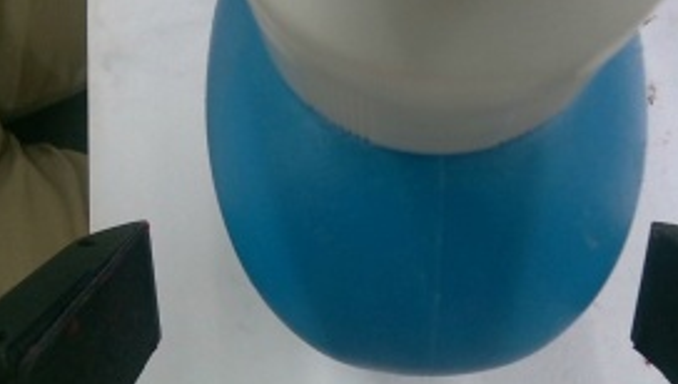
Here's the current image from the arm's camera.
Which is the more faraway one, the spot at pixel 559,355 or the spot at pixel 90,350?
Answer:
It would be the spot at pixel 559,355.
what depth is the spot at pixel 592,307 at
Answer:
Estimated at 20.7 centimeters.
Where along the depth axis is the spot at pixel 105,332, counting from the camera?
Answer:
The spot at pixel 105,332 sits about 7.7 centimeters away.
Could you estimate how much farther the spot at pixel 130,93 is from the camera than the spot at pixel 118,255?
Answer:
16.5 centimeters farther.
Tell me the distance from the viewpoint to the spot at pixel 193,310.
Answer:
The depth is 21.8 centimeters.
